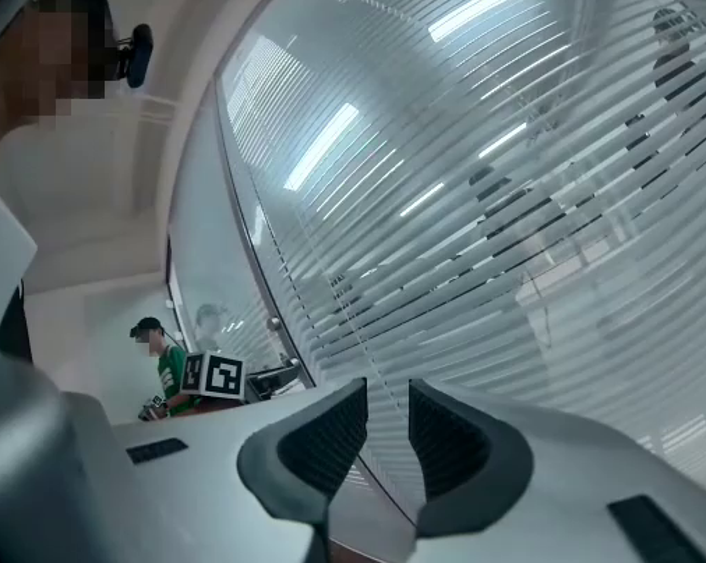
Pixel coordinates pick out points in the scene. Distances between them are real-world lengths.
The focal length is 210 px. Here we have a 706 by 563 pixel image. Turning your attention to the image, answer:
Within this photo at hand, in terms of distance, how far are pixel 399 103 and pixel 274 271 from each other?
35.5 cm

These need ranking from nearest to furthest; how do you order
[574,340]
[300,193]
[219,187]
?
[574,340] < [300,193] < [219,187]

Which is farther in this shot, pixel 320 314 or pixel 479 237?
pixel 320 314

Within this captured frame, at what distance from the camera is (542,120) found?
12.8cm

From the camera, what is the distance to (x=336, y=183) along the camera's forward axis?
29.7 cm

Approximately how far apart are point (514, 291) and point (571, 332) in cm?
7.8

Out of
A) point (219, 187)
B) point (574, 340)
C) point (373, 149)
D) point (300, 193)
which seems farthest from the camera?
point (219, 187)

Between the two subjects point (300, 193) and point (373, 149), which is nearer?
point (373, 149)

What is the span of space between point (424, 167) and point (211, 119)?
2.565ft

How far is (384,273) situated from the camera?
273 millimetres

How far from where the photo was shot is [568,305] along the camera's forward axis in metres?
0.146

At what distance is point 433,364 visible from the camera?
24.8cm

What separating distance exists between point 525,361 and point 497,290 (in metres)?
0.090

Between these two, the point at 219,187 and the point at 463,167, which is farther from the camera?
the point at 219,187

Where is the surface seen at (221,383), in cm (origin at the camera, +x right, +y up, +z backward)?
(-18.5, -14.1, -25.7)

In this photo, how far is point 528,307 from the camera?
0.173m

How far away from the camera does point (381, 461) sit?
33.2cm

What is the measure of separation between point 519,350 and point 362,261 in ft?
0.744

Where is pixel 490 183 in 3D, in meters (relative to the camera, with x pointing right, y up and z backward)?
(0.142, 0.104, -0.179)

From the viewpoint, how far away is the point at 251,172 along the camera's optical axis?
1.397 feet

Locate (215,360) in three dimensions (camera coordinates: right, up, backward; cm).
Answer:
(-19.6, -11.1, -26.8)

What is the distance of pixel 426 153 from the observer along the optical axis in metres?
0.213

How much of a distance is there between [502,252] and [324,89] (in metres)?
0.375
